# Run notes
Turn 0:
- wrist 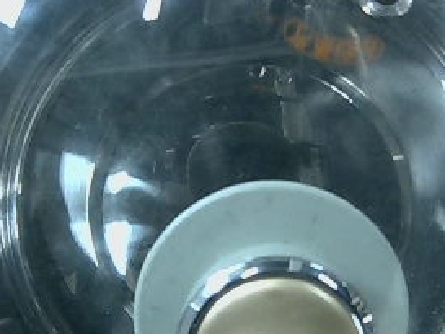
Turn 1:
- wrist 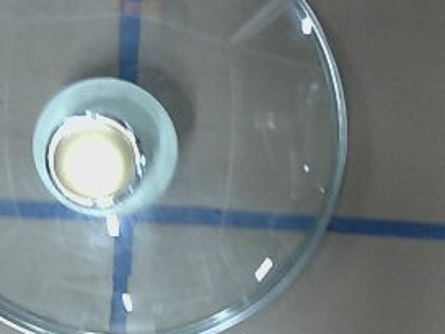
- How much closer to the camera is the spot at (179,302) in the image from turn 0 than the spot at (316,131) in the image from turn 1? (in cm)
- 21.7 centimetres
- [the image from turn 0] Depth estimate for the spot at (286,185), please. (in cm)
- 17.4 centimetres
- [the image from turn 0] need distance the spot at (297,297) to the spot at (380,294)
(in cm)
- 2.5 centimetres
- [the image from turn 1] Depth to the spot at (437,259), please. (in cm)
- 40.6 centimetres
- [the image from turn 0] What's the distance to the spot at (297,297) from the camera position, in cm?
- 15.8 centimetres
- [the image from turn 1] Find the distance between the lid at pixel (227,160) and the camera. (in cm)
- 39.5 centimetres
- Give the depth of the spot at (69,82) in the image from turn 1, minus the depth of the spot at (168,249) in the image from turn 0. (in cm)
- 20.9 centimetres
